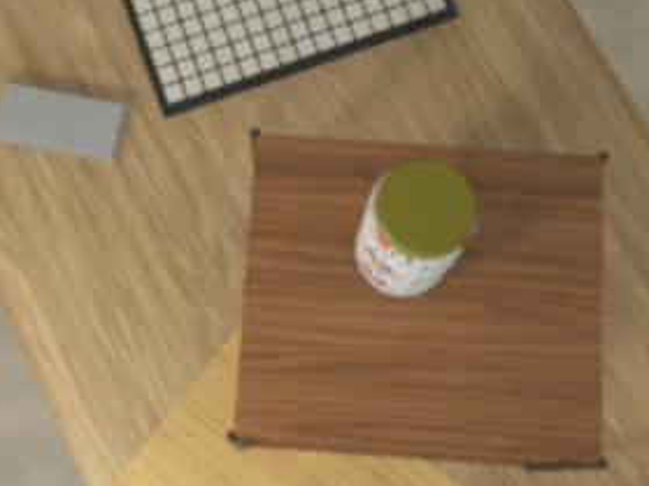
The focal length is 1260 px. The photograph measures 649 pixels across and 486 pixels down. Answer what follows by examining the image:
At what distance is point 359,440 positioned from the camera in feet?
2.900

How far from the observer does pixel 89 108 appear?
45.85 inches

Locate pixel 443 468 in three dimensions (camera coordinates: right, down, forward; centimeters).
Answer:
(10.4, 19.9, 114.5)

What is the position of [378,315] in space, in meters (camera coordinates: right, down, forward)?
(0.037, 0.050, 0.900)

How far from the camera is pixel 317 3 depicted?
120.3 cm

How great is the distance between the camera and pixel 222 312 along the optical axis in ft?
3.814

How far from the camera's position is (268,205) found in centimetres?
91.2

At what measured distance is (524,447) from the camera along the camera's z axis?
0.888 meters

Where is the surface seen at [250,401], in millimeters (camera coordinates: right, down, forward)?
(-52, 109, 886)

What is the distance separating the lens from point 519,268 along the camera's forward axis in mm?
910

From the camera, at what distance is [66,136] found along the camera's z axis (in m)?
1.159

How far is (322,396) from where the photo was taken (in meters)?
0.888
